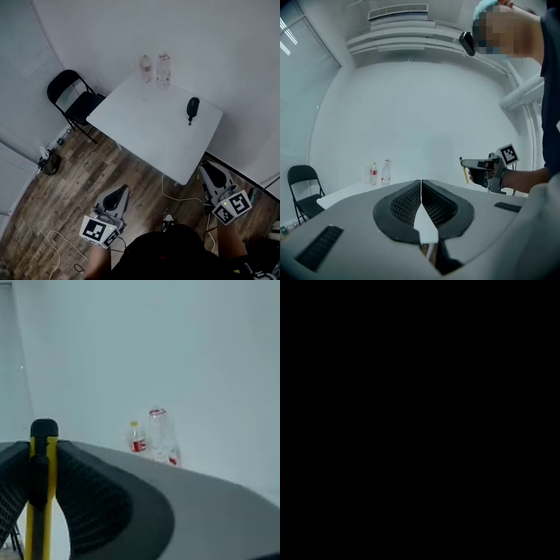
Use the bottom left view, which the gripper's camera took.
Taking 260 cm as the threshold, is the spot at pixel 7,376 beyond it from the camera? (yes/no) no
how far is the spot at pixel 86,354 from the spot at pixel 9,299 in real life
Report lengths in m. 1.147 m
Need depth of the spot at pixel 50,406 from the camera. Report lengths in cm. 168.4 cm
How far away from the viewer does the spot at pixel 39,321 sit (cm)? 158.1 cm
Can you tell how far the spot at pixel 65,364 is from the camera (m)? 1.465 m
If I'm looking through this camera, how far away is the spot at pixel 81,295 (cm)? 107.1 cm
